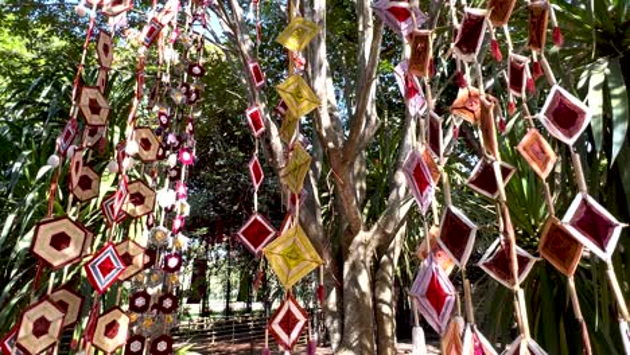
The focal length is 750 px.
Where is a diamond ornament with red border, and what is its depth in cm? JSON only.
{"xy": [419, 180], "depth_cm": 215.2}
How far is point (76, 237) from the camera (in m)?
2.593
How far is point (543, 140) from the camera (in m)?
2.186
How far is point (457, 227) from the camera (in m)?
2.014
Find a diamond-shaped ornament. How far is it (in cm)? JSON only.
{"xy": [434, 295], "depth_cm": 197.8}
